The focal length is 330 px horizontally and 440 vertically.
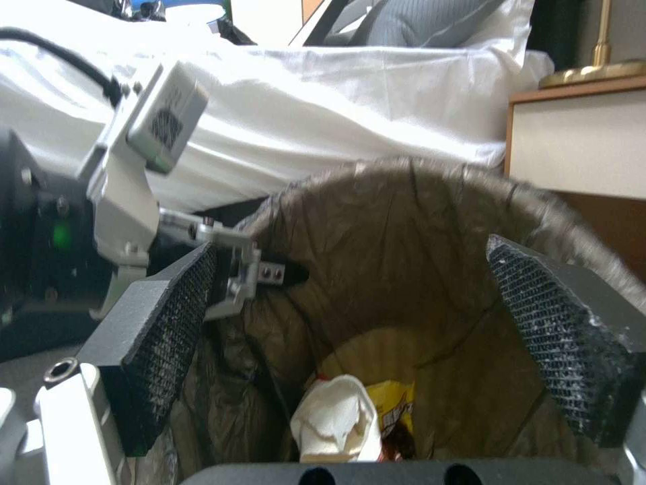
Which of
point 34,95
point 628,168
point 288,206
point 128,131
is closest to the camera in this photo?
point 128,131

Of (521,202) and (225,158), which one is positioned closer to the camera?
(521,202)

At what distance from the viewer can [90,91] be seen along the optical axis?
45.9cm

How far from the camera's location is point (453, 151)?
0.74 meters

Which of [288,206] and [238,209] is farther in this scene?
[238,209]

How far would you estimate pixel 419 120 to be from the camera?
28.55 inches

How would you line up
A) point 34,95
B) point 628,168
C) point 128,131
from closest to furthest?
point 128,131, point 34,95, point 628,168

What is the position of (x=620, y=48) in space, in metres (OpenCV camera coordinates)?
(0.735, -0.366, 0.810)

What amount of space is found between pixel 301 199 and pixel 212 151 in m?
0.35

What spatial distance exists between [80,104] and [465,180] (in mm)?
504

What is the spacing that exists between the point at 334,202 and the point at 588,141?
2.123ft

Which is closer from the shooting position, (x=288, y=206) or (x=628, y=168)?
(x=288, y=206)

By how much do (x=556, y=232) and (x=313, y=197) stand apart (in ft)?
0.57

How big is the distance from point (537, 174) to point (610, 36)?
0.37 meters

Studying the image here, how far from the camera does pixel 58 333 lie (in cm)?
52.9

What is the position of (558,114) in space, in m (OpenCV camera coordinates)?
(0.492, -0.204, 0.683)

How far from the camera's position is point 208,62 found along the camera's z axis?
57.8cm

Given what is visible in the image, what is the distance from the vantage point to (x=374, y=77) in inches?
26.91

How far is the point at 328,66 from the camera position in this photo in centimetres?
64.9

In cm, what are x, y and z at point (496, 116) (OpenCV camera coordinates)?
(41.4, -23.0, 78.1)

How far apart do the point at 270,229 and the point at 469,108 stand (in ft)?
2.15

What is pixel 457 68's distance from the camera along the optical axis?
74.4cm

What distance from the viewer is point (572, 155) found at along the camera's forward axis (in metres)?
0.67
